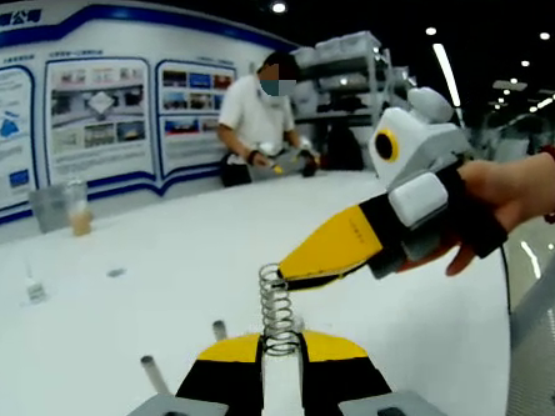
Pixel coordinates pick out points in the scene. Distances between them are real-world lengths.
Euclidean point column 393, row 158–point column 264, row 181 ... 1.3 metres
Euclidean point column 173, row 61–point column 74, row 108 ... 1.0 metres
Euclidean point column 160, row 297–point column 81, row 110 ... 2.0 metres
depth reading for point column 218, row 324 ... 0.2 metres
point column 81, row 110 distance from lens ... 1.6 metres
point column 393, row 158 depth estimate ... 0.2 metres
